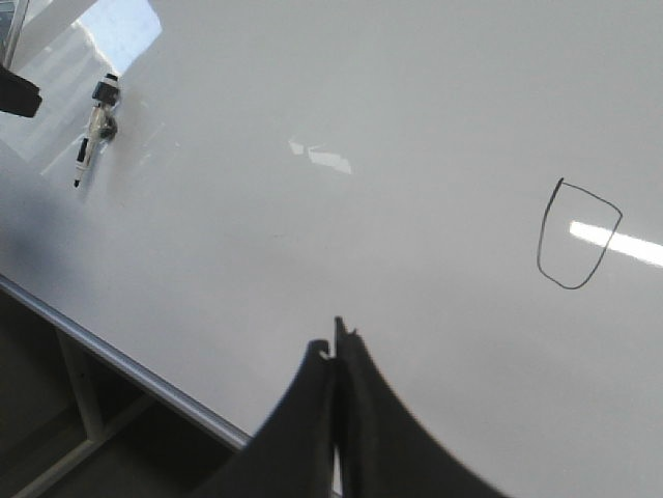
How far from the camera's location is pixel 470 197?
42.5 cm

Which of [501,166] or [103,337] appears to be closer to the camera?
[501,166]

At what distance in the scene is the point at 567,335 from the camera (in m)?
0.383

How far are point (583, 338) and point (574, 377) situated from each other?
2.9cm

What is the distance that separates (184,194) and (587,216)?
394 mm

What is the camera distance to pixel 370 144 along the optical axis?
1.537 feet

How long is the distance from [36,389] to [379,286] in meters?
0.896

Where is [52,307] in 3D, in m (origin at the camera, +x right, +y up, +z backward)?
(-0.349, -0.089, -0.651)

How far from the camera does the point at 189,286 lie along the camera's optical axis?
21.57 inches

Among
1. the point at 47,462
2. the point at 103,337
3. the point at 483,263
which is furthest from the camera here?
the point at 47,462

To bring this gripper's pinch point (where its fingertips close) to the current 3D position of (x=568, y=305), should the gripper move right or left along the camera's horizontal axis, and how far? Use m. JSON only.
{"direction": "right", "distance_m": 0.177}

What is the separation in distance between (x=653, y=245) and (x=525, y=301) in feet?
0.311

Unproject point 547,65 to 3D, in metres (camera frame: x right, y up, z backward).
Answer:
(0.174, 0.136, -0.409)

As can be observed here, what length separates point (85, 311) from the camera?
621 millimetres

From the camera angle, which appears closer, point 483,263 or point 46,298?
point 483,263

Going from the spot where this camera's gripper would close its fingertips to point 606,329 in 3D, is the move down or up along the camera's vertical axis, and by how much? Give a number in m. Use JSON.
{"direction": "down", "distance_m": 0.035}

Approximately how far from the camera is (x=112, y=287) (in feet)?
1.973

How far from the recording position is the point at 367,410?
0.082 meters

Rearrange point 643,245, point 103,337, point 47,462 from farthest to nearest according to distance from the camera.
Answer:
point 47,462 → point 103,337 → point 643,245

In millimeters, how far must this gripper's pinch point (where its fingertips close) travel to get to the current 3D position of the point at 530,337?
320

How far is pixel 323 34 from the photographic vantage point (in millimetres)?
500

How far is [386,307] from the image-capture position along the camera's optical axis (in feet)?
1.465

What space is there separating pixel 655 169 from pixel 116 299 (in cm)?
54.5

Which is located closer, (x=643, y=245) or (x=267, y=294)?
(x=643, y=245)

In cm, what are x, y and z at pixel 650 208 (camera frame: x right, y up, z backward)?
(23.1, 2.1, -36.9)

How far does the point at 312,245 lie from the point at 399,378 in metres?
0.144

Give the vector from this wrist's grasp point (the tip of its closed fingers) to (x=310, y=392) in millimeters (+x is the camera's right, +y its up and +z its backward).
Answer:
(-6, 5, 28)
